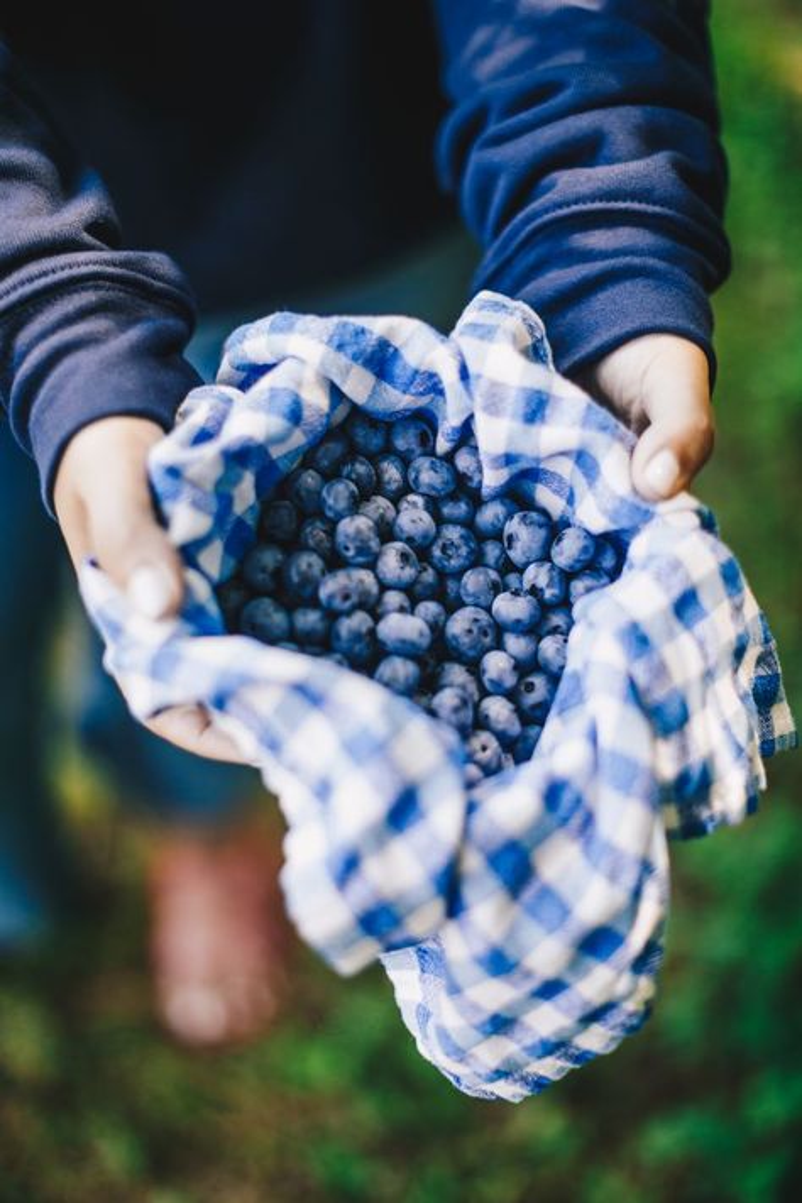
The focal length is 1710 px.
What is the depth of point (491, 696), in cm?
52.3
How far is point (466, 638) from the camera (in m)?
0.523
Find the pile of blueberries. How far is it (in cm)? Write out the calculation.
Location: (422, 582)
Endpoints: (273, 494), (564, 667)
Size in the image = sqrt((564 - 273)^2 + (667 - 494)^2) = 339 px
Real size: about 10.5 cm
Depth = focal length * real size / size in the image = 1710 * 10.5 / 339 = 53.0 cm
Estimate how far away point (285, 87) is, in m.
0.676
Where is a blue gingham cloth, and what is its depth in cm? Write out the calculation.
Location: (386, 780)
Endpoints: (312, 320), (609, 1044)
Size in the image = sqrt((609 - 312)^2 + (1044 - 320)^2) = 783 px
Real size: about 22.9 cm
Depth = focal length * real size / size in the image = 1710 * 22.9 / 783 = 50.0 cm
